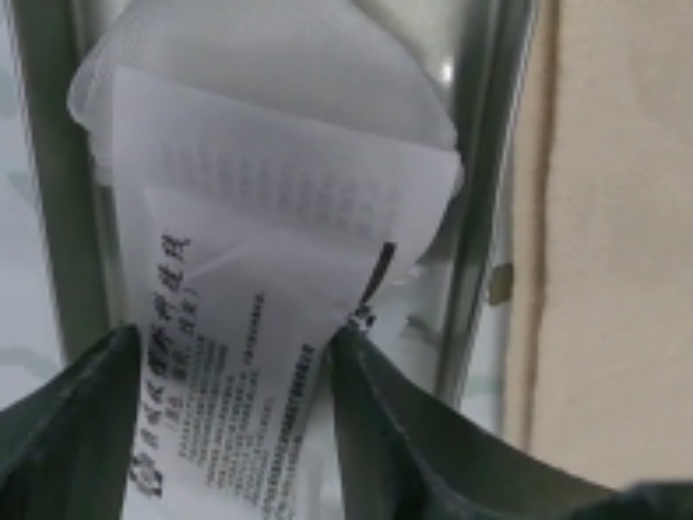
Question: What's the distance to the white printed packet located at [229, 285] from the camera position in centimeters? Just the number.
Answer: 12.7

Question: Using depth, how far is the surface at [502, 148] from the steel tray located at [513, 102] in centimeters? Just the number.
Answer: 0.8

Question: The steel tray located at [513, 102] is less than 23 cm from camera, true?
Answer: Yep.

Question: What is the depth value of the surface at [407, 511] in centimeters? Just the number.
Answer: 7.4

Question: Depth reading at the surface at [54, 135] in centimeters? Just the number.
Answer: 13.6

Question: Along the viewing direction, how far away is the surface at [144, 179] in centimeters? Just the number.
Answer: 12.2

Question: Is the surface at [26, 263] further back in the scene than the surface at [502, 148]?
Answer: Yep.

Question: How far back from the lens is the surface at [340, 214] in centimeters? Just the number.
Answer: 11.8

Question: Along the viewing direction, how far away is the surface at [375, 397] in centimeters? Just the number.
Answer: 10.3

